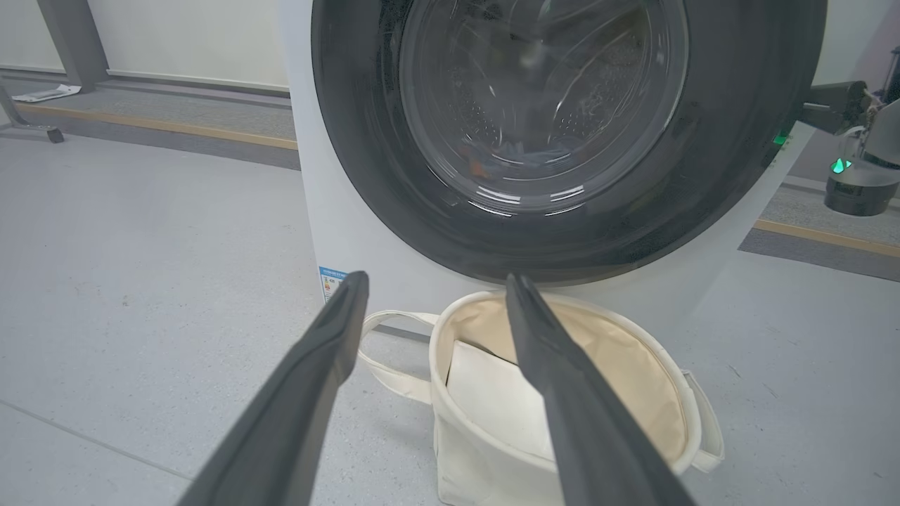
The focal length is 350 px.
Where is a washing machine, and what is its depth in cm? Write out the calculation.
Location: (551, 139)
Endpoints: (301, 167), (789, 167)
Apparent span = 789 - 301 = 488 px
True span ~ 60.2 cm
Depth = focal length * true span / apparent span = 350 * 60.2 / 488 = 43.2 cm
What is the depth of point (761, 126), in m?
0.313
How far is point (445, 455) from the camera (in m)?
0.405
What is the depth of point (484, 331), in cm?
53.3
